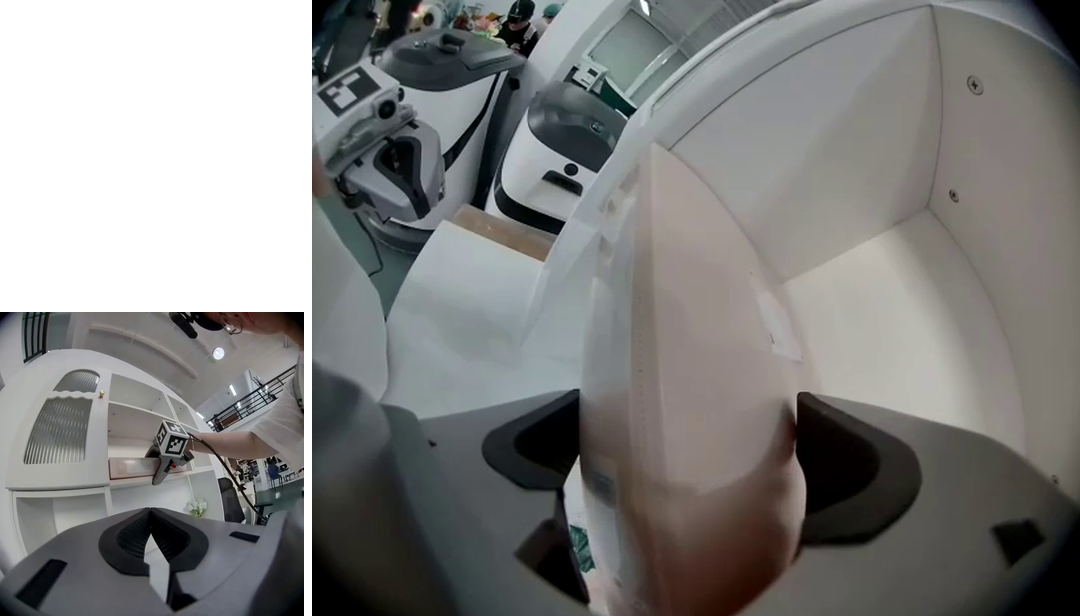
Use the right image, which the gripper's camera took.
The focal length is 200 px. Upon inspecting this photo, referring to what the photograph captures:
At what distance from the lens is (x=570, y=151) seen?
0.509 m

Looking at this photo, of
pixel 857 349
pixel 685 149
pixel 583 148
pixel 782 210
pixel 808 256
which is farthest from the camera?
pixel 583 148

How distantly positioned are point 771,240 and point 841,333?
13.6 cm

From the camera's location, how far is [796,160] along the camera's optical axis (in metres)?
0.122

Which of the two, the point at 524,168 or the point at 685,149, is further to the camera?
the point at 524,168

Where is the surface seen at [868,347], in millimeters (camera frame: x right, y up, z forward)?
(191, -44, 181)

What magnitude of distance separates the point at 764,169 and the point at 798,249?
111mm

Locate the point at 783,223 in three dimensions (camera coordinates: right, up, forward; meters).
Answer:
(0.086, 0.081, 0.176)

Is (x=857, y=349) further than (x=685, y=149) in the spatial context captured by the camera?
Yes

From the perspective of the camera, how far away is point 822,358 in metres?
0.212

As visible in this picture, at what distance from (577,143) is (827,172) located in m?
0.774

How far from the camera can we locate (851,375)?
0.186 m

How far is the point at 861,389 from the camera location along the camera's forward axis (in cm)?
17.4

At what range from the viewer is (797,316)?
0.244 m

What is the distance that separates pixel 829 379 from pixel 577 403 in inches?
9.60

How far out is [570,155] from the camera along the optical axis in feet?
1.693

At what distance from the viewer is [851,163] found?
0.120m

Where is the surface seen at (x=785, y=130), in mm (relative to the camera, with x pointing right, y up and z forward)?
(62, 120, 102)

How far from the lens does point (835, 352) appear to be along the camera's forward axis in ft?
0.670

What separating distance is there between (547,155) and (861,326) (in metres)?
0.931

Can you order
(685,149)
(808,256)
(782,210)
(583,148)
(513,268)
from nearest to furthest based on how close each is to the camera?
(685,149) → (782,210) → (808,256) → (513,268) → (583,148)

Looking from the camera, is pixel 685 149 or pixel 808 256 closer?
pixel 685 149

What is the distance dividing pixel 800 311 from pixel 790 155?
0.599 feet
